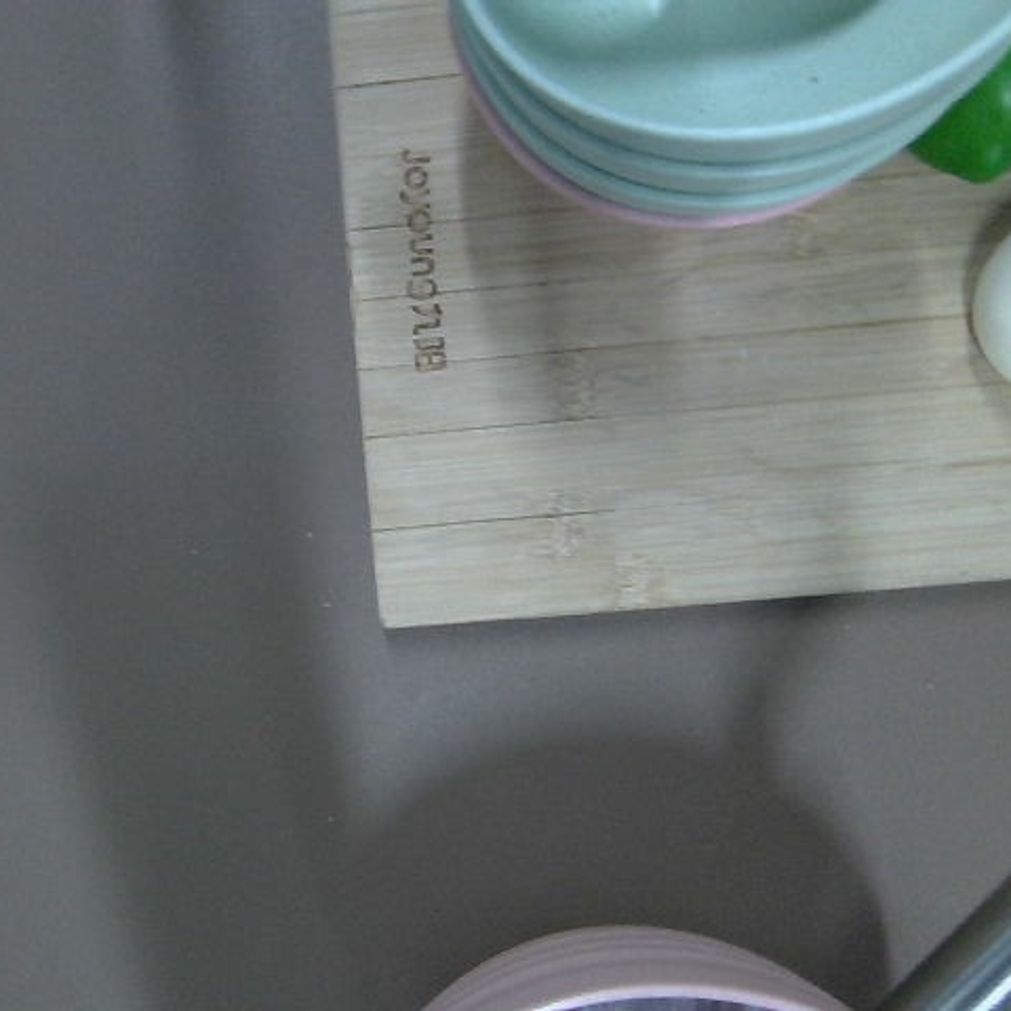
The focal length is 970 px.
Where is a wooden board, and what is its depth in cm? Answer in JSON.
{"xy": [639, 415], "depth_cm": 31.5}
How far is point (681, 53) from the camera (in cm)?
24.9
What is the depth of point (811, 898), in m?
0.34
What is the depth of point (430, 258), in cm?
31.4
